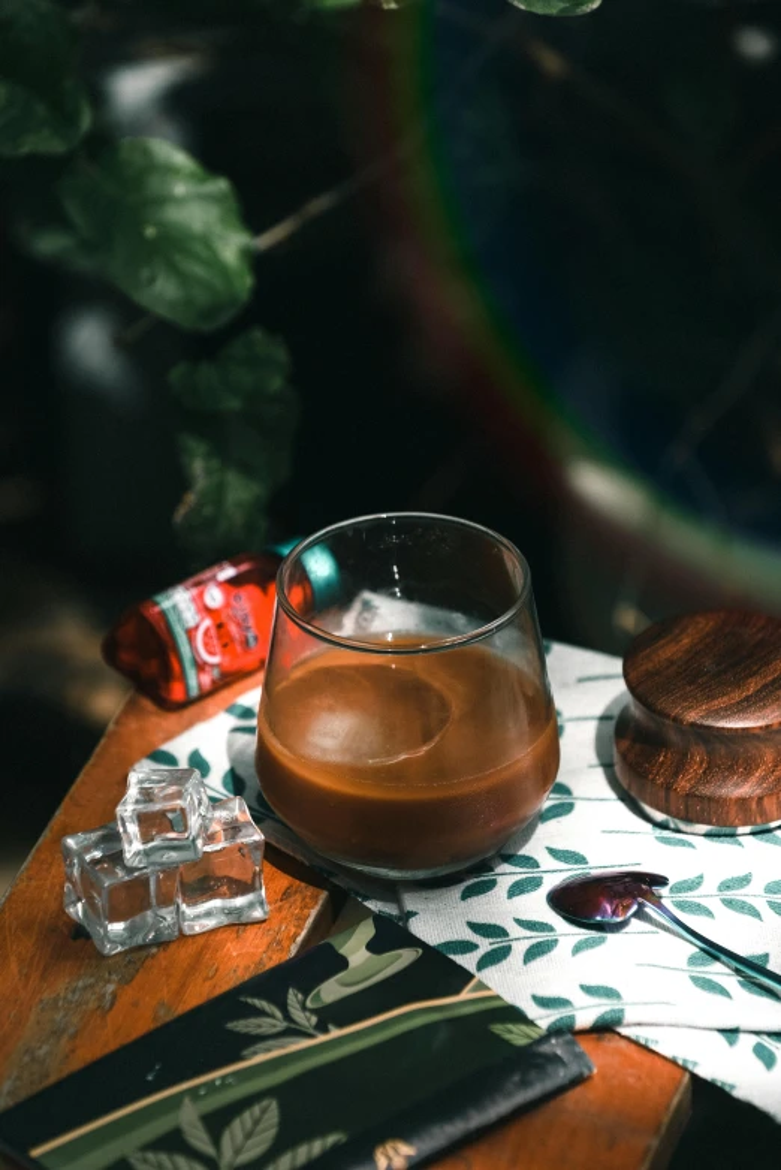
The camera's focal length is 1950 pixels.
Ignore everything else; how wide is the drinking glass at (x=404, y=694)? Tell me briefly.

Somewhere near 83mm.

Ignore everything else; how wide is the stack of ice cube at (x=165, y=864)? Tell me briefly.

Somewhere near 60mm.

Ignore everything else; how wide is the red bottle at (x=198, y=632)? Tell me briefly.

Somewhere near 38mm.

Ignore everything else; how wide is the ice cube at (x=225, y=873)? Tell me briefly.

Somewhere near 23mm.

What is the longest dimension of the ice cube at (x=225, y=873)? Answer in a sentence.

I make the ice cube at (x=225, y=873) about 39mm.

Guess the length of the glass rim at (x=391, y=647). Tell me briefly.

around 71mm

